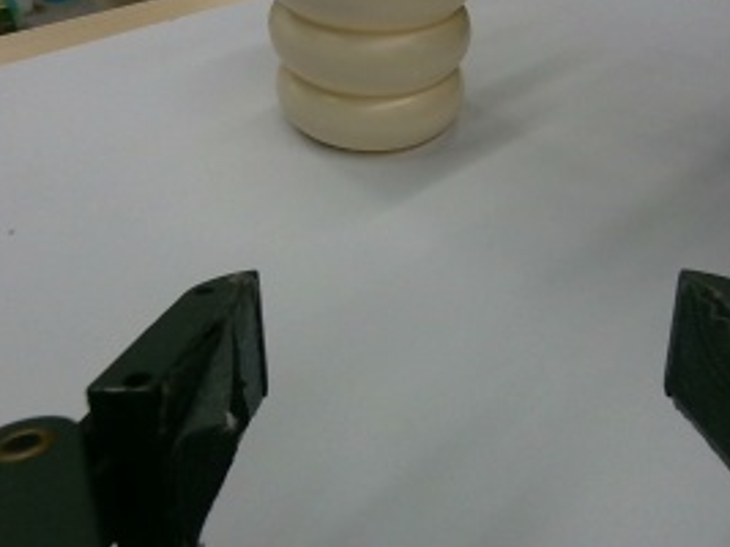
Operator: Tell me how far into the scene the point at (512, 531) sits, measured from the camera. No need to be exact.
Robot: approximately 177 mm
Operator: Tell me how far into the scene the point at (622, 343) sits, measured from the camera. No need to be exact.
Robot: approximately 226 mm
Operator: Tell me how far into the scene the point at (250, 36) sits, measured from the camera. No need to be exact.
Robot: approximately 418 mm
